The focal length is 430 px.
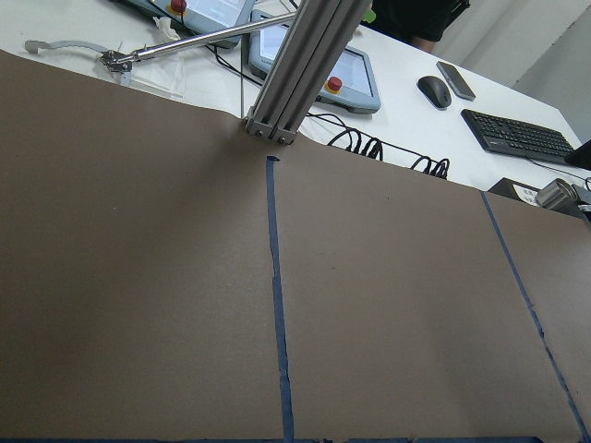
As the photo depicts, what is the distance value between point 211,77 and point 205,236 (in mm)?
431

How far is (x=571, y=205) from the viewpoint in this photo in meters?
0.882

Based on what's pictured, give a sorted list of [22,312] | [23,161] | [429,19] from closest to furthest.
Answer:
[22,312] < [23,161] < [429,19]

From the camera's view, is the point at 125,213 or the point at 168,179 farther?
the point at 168,179

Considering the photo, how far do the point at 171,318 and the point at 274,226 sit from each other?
166 mm

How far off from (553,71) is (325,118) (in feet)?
5.605

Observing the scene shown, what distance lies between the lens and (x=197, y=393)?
1.167 ft

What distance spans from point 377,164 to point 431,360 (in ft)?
0.991

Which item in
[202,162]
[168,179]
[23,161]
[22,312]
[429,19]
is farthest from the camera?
[429,19]

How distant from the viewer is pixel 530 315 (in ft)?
1.993

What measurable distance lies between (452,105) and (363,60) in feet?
0.984

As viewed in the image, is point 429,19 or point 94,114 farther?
point 429,19

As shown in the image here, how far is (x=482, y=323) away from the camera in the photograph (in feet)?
1.821

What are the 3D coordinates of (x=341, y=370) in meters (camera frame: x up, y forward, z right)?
(-0.146, 0.426, 0.045)

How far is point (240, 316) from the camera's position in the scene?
413 mm

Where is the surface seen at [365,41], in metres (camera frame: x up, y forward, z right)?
(0.487, 1.148, 0.185)

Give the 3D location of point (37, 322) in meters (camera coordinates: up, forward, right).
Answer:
(-0.077, 0.336, -0.203)

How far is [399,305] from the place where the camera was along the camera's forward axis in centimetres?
51.0

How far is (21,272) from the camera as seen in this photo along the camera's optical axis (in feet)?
1.154

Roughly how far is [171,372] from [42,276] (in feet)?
0.440

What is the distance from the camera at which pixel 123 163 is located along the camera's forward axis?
1.505 feet

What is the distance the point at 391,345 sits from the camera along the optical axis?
0.472 m

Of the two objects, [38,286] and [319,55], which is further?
[319,55]
